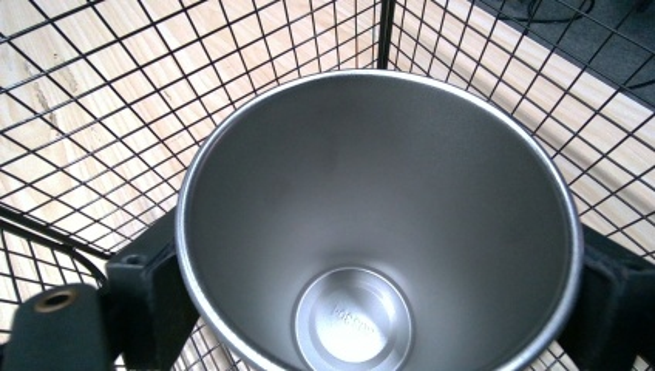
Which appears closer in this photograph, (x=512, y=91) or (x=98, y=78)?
(x=512, y=91)

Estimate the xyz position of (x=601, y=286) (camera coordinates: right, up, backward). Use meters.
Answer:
(0.051, -0.019, -0.061)

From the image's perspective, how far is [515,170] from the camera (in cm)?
7.7

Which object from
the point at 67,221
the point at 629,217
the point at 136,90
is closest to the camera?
the point at 629,217

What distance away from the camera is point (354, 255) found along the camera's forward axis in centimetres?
12.5

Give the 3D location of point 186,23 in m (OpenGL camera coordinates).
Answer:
(-0.127, 0.145, -0.300)

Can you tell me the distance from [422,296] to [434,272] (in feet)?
0.039

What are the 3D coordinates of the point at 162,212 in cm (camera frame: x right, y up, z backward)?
(-10.6, -1.8, -21.6)

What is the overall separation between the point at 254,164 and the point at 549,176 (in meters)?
0.067

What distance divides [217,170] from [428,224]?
0.063 metres

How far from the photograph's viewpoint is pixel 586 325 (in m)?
0.066

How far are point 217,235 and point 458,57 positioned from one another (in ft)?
0.816

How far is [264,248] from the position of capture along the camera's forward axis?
3.81 inches

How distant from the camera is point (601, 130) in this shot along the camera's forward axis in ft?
0.714

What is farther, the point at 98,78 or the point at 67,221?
the point at 98,78

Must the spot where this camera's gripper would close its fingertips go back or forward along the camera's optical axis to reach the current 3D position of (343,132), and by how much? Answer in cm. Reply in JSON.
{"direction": "back", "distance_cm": 2.1}

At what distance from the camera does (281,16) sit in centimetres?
29.6

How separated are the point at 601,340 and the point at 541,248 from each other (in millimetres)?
19

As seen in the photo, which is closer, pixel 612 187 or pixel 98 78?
pixel 612 187

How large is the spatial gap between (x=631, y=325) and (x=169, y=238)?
88 mm

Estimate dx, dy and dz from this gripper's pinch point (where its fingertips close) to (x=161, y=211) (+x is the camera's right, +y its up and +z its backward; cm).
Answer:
(-11.6, -1.0, -10.4)

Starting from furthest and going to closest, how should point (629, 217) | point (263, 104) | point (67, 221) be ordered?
1. point (67, 221)
2. point (629, 217)
3. point (263, 104)

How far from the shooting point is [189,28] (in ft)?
0.972

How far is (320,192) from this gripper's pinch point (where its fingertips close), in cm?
1.5

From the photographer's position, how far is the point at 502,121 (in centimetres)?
7.6

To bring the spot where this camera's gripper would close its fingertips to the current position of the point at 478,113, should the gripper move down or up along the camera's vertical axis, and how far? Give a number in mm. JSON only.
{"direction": "up", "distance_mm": 23}

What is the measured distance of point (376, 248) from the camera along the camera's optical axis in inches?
4.77
